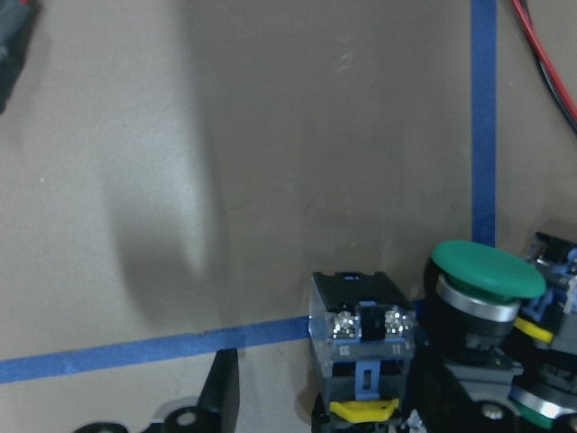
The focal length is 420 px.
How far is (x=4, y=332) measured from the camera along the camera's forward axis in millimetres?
156

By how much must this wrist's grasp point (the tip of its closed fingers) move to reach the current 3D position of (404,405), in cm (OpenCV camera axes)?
(3.0, 1.4, -0.2)

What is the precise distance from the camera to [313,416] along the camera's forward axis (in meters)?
0.16

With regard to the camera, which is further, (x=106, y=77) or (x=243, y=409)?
(x=243, y=409)

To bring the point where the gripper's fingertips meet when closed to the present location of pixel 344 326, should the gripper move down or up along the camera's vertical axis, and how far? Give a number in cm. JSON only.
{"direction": "up", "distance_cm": 2.2}

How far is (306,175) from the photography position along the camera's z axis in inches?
6.15

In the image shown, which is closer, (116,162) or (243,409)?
(116,162)

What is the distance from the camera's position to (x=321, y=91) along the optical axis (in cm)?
14.9

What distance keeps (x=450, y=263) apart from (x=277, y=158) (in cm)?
7.3

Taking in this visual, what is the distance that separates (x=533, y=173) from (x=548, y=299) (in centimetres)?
4.9

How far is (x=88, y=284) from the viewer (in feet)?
0.51

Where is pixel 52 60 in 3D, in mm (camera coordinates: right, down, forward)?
(-78, -52, 137)

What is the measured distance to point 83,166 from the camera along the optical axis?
0.15 meters

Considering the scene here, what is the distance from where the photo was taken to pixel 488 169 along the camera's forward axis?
0.539ft

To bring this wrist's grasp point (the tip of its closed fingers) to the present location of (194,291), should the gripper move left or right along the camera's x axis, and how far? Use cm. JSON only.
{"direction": "left", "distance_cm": 5.0}

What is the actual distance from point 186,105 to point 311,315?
0.302ft

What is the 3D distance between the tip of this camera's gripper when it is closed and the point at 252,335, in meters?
0.03

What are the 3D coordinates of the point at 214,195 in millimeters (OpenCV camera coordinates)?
(-28, -8, 154)

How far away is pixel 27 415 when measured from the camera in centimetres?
16.6

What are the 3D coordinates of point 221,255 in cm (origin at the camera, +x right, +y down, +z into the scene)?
(-2.7, 1.4, 16.0)

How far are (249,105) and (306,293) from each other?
0.08 metres

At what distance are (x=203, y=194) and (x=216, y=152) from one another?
16 millimetres

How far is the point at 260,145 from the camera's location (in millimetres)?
151

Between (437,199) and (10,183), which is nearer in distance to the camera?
(10,183)

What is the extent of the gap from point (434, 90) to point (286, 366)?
124mm
